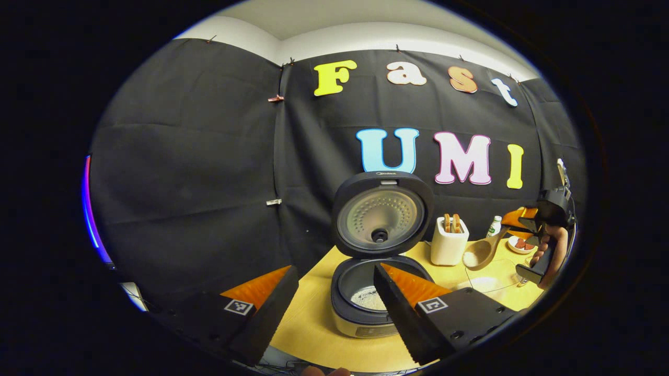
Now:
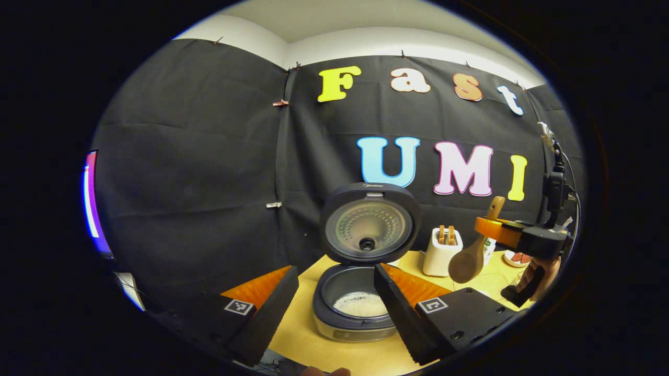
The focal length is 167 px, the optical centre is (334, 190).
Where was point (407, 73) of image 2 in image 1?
[403, 67]
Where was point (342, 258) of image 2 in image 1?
[354, 252]
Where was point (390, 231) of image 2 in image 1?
[402, 221]
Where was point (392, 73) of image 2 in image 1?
[388, 66]
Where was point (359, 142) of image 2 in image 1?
[359, 134]
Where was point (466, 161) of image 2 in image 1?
[465, 150]
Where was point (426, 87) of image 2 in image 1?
[423, 80]
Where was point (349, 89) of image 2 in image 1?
[346, 83]
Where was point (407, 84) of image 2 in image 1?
[403, 77]
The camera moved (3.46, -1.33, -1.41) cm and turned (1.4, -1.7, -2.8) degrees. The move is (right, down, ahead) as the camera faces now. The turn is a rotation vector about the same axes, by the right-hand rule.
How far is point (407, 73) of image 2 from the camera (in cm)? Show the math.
In image 1: (403, 67)
Lens distortion: too large to triangulate
Depth by eye ~ 69.3 cm
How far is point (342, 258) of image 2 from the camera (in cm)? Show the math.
In image 1: (354, 252)
Lens distortion: too large to triangulate
Depth by eye ~ 41.9 cm
